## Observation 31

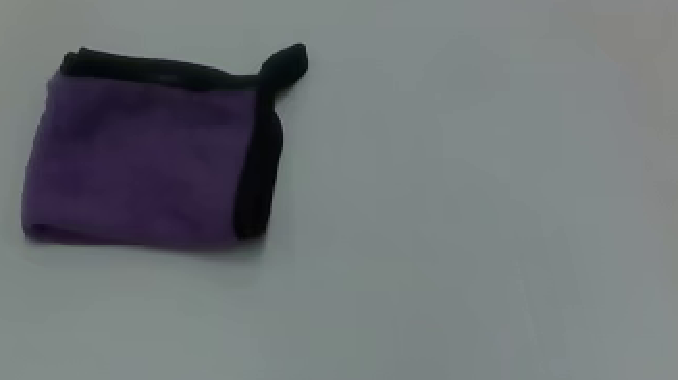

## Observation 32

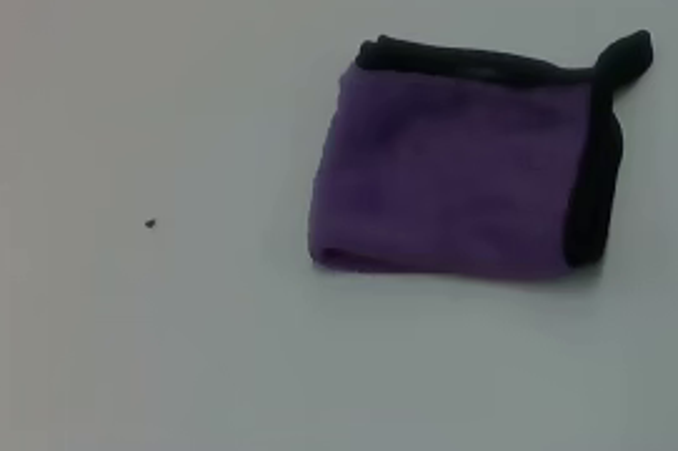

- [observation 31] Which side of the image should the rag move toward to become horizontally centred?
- right
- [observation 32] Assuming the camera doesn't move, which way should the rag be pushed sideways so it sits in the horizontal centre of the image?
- left
